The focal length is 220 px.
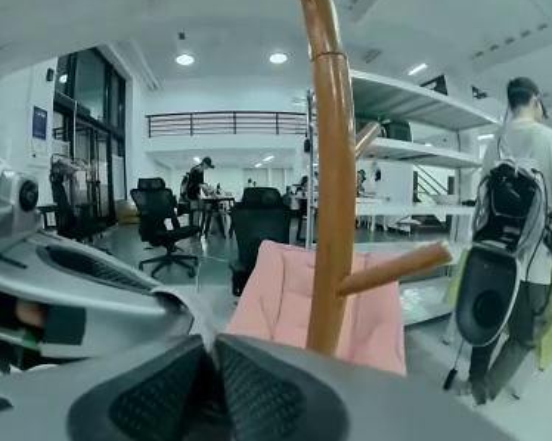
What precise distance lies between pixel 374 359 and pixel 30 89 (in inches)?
139.05

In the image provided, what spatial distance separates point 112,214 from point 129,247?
80.20 inches

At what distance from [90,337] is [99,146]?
15.711 ft

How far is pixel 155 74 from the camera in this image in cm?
432.7

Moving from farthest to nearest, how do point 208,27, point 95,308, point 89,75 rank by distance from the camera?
point 89,75 → point 208,27 → point 95,308

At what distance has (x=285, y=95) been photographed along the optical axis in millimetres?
5123

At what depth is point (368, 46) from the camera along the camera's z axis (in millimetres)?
1841

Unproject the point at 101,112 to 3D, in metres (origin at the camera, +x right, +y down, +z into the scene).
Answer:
(-3.343, -2.239, 3.266)

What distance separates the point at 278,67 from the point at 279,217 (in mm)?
4865

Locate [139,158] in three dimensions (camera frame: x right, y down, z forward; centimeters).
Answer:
(-302.8, -146.1, 429.5)

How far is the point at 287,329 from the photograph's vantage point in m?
0.84

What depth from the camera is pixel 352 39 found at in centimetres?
176.0

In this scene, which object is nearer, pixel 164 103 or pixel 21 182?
pixel 21 182

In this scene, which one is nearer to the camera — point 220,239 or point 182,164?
point 220,239

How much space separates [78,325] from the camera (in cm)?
5.9

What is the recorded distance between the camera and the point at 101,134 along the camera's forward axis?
3293mm

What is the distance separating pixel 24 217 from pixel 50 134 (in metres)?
3.20

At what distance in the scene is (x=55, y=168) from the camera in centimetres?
186.3

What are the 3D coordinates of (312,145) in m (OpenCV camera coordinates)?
(0.270, -0.534, 1.588)

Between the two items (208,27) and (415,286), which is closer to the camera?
(208,27)

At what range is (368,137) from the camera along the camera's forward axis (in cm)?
22.1

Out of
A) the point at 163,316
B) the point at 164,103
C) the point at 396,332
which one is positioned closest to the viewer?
the point at 163,316

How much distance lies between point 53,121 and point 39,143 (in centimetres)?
98.0
